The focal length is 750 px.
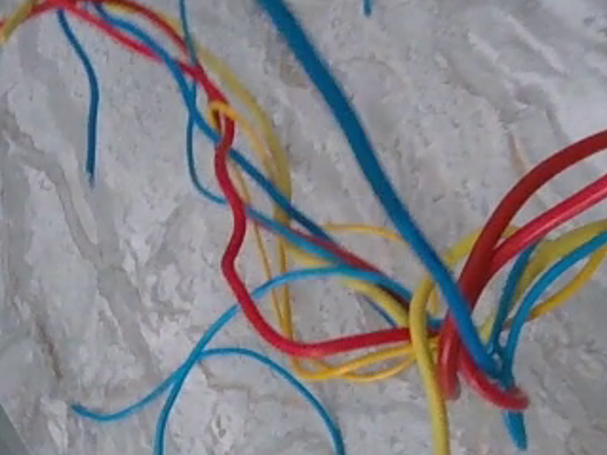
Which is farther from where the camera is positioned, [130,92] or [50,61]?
[50,61]

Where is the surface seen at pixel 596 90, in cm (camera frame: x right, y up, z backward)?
(7.7, 3.6, -19.6)

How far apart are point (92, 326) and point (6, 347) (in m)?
0.048

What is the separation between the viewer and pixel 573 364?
0.179 m

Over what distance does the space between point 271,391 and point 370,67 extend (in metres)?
0.106

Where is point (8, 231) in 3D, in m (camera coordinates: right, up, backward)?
(-0.124, -0.002, -0.314)

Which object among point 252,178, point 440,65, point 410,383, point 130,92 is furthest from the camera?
point 130,92

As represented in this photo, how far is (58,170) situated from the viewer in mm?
307

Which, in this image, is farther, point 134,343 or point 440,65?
point 134,343

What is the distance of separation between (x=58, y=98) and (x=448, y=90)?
179mm

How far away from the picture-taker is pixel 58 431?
0.267 metres

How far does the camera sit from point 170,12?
0.297m

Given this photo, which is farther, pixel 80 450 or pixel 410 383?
pixel 80 450

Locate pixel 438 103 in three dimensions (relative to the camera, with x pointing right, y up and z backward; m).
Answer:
(0.040, 0.036, -0.220)

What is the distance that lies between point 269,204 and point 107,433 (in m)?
0.097

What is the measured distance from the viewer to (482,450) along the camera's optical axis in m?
0.185

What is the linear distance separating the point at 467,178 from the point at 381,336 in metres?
0.054

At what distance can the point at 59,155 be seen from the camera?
12.18 inches

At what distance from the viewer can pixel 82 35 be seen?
0.324m

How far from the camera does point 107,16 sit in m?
0.317

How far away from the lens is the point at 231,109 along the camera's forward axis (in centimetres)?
26.4

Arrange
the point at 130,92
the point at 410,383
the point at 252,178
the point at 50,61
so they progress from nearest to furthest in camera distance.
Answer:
the point at 410,383, the point at 252,178, the point at 130,92, the point at 50,61

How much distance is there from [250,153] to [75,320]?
93mm
